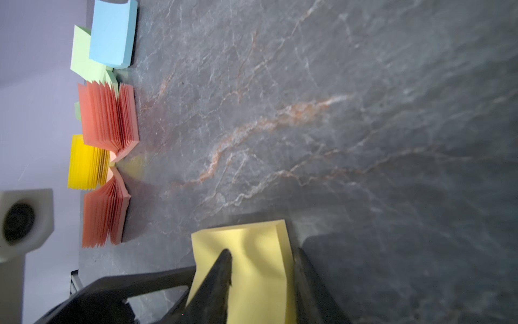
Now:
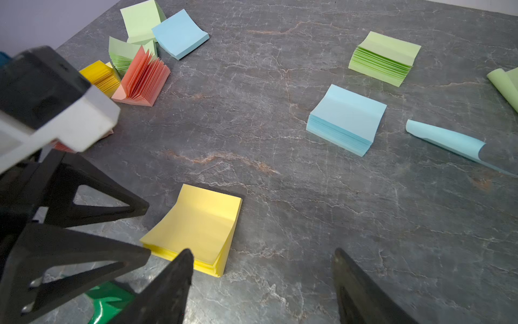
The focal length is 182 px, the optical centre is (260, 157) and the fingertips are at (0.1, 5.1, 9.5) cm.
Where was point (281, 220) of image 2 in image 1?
[425, 209]
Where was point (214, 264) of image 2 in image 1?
out of view
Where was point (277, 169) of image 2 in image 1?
[334, 90]
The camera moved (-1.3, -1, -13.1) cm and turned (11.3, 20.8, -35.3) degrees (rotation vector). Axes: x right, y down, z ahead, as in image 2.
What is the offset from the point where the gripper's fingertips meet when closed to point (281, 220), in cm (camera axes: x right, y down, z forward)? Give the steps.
Match in image 1: (425, 209)
Lens distortion: small
Without the rotation = (425, 209) rotated by (-11.3, -20.8, 35.3) degrees = (285, 298)
Parallax in y = 298 − 220 = 78 px
Pixels from centre = 298 − 157 = 141 px
Depth = (focal length × move down − pixels from centre × move ahead) ÷ parallax = (182 × (-1) − 141 × (-13.1)) ÷ 78 = (-182 − (-1847.1)) ÷ 78 = 1665.1 ÷ 78 = 21.3 cm
Right of the camera ≈ 2.5 cm
Down from the camera ≈ 7.0 cm
From the fingertips = (right, down, depth) − fingertips = (2.5, 7.0, 21.3) − (0.1, 5.1, 9.5) = (2.4, 1.9, 11.8) cm
Between the fingers? no
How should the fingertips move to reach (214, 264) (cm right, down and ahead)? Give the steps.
Match in image 1: out of view, so can't triangulate
Estimated depth ≈ 16.4 cm
Right of the camera ≈ -4.1 cm
Down from the camera ≈ 9.0 cm
From the fingertips = (right, down, depth) − fingertips = (-4.1, 9.0, 16.4) − (0.1, 5.1, 9.5) = (-4.2, 3.9, 6.9) cm
Between the fingers? no
